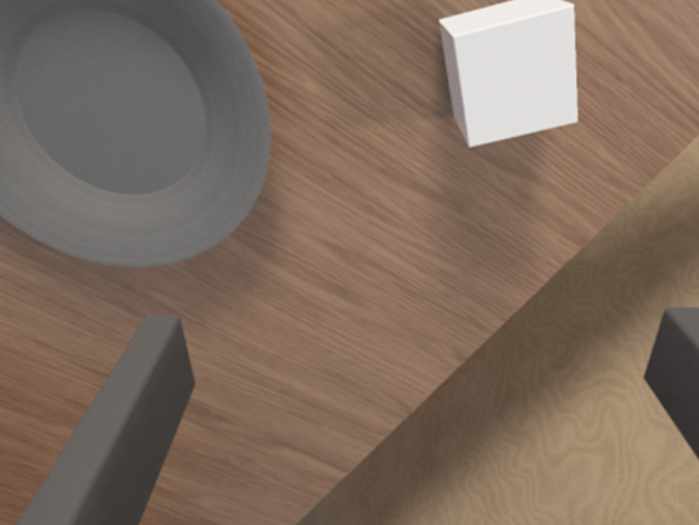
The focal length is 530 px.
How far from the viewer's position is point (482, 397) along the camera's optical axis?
61.3 centimetres

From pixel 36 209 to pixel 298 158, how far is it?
0.442 feet

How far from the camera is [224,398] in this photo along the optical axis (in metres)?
0.36

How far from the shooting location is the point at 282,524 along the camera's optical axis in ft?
1.43

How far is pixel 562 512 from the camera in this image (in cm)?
44.1

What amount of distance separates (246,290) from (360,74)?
5.47 inches

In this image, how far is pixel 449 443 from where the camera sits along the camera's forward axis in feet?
2.04

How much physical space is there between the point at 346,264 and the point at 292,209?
0.147 ft

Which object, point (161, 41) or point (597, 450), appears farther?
point (597, 450)

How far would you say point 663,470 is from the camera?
38.4cm

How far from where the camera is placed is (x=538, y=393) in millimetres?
536

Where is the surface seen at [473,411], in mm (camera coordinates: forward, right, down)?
(615, 143, 173)

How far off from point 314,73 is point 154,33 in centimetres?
7.2

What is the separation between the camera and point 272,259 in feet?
1.00

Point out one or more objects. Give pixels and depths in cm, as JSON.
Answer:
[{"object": "block", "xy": [511, 68], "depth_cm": 20.6}, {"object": "plate", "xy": [106, 108], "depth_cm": 25.8}]

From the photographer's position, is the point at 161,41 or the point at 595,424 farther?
the point at 595,424

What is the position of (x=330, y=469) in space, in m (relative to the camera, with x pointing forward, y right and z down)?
(0.399, -0.014, 0.155)

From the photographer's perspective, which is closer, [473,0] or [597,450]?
[473,0]
